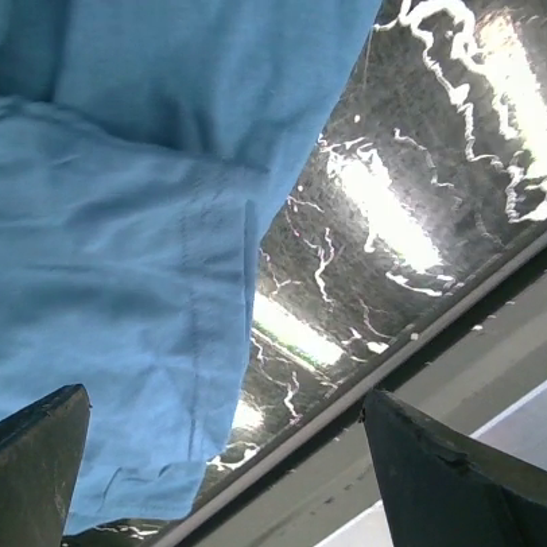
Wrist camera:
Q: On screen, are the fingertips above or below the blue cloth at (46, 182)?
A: Below.
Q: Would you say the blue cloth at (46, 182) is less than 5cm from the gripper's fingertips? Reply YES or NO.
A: NO.
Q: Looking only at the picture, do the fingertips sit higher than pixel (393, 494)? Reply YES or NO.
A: YES.
